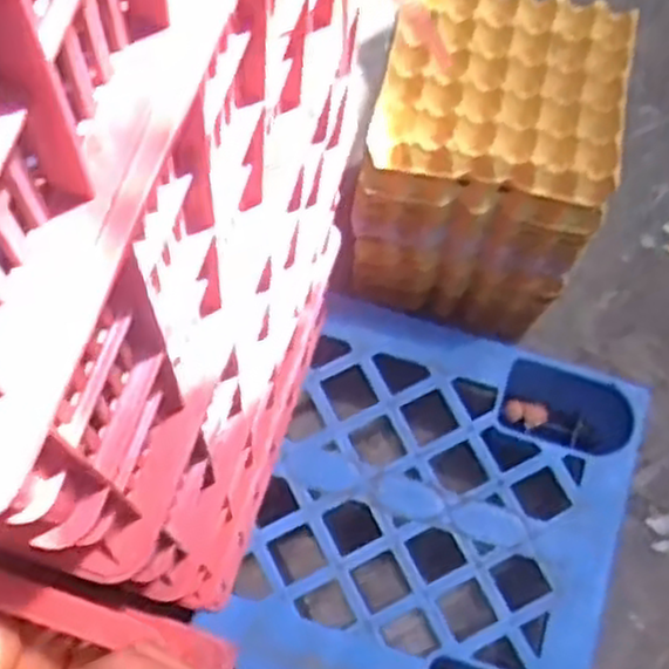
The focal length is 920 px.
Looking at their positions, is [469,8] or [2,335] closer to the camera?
[2,335]

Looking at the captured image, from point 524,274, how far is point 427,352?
0.18 metres

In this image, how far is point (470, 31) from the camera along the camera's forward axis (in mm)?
1169

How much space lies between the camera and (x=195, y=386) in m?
0.52

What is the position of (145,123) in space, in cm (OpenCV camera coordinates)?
(-5.7, -6.4, 28.0)

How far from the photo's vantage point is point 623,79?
115.0cm

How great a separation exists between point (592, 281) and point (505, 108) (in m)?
0.64

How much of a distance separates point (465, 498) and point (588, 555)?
18.8cm

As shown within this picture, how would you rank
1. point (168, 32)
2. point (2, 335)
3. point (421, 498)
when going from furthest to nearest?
point (421, 498), point (168, 32), point (2, 335)

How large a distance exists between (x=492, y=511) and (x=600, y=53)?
617 millimetres

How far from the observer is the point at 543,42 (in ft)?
3.82

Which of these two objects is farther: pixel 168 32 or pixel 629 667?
pixel 629 667

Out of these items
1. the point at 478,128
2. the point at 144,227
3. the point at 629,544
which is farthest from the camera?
the point at 629,544

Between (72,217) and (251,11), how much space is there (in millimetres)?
164

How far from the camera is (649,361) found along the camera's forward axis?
4.993 ft

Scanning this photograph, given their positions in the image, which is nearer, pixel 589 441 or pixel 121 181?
pixel 121 181

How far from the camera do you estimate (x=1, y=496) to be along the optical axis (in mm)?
248

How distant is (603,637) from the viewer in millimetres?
1294

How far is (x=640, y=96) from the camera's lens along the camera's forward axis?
1754mm

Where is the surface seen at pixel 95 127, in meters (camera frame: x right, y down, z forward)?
(-0.071, -0.062, 0.277)

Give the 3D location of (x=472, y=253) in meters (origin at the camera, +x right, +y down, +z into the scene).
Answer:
(0.190, -0.111, 1.272)

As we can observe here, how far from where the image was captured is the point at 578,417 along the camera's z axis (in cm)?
141.5

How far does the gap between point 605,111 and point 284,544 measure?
777 mm
